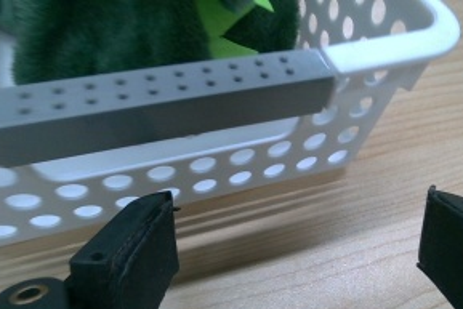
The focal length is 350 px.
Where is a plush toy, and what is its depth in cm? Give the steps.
Pixel: (82, 37)
Edge pixels: (16, 42), (293, 42)
Apparent span = 293 − 16 = 277 px
Real span ≈ 11.0 cm
Depth = focal length × real span / apparent span = 350 × 11.0 / 277 = 13.9 cm
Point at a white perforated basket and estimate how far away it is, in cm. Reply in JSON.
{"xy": [374, 40], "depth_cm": 9.2}
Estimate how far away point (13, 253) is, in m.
0.132
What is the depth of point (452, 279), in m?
0.085
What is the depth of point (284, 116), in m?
0.091
